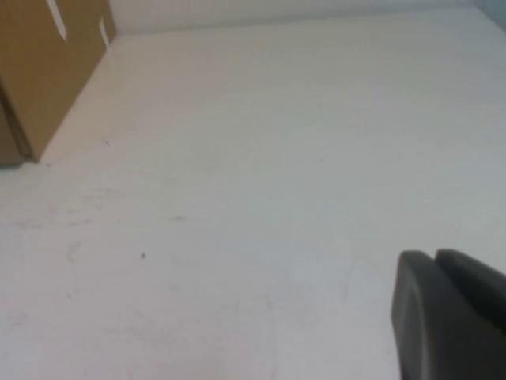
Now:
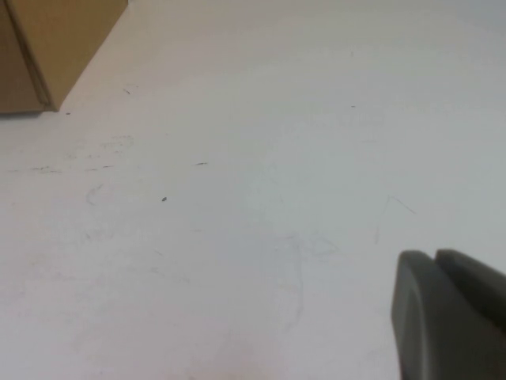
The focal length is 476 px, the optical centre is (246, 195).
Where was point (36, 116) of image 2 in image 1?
[16, 168]
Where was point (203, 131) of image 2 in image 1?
[181, 184]
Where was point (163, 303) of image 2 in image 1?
[142, 365]
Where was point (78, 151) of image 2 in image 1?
[58, 205]
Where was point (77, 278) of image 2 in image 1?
[58, 339]
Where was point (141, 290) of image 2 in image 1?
[120, 351]
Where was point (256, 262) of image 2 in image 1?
[232, 320]
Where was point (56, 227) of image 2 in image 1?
[36, 285]
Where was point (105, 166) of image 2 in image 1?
[85, 221]
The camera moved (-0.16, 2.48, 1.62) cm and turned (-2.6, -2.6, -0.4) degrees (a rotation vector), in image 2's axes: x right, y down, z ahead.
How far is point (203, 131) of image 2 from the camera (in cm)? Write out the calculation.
Match in image 1: (181, 184)
Lens distortion: small
Corrected for the turn = (181, 184) rotated by (2.6, 2.6, 0.4) degrees = (203, 162)
Parallax in y = 162 - 131 = 31 px
Pixels from centre = 162 - 195 = -33 px
Depth = (focal length * move down - pixels from centre * move ahead) / parallax = (476 * 2.48 - (-33) * 1.62) / 31 = (1180.48 - (-53.46)) / 31 = 1233.94 / 31 = 39.8 cm
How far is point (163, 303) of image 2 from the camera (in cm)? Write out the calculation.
Match in image 1: (142, 365)
Lens distortion: small
Corrected for the turn = (142, 365) rotated by (2.6, 2.6, 0.4) degrees = (165, 339)
Parallax in y = 339 - 303 = 36 px
Pixels from centre = 339 - 195 = 144 px
Depth = (focal length * move down - pixels from centre * move ahead) / parallax = (476 * 2.48 - 144 * 1.62) / 36 = (1180.48 - 233.28) / 36 = 947.2 / 36 = 26.3 cm
